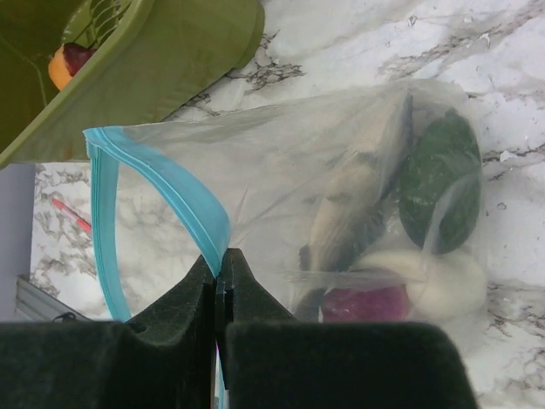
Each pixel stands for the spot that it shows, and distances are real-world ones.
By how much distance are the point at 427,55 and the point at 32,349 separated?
1.145ft

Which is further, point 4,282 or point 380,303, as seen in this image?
point 4,282

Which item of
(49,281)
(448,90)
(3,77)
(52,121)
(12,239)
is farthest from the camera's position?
(12,239)

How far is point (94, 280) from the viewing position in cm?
57.8

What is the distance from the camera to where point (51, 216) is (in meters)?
0.649

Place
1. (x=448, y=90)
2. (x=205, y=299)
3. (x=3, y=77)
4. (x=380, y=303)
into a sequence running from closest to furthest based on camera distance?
(x=205, y=299)
(x=380, y=303)
(x=448, y=90)
(x=3, y=77)

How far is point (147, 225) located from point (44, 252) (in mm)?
302

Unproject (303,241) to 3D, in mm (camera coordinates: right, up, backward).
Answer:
(22, -27, -274)

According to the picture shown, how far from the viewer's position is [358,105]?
0.320 meters

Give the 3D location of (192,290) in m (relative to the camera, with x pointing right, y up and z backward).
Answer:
(-0.021, -0.022, -0.096)

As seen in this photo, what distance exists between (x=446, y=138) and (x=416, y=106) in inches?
1.34

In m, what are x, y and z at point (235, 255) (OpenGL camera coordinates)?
(-0.013, -0.018, -0.130)

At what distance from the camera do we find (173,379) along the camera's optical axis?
5.1 cm

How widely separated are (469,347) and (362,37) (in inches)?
10.78

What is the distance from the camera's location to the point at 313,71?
0.372 meters

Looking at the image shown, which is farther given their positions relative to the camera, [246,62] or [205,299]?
[246,62]

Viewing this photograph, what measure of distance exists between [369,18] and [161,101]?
0.221 metres

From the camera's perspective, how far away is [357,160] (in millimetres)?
287

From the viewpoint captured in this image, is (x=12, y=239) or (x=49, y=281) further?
(x=12, y=239)

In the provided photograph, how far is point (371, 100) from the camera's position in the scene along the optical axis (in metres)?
0.321

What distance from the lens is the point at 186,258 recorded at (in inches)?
18.40

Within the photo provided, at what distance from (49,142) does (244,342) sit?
16.38 inches

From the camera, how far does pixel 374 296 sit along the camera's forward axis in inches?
11.06
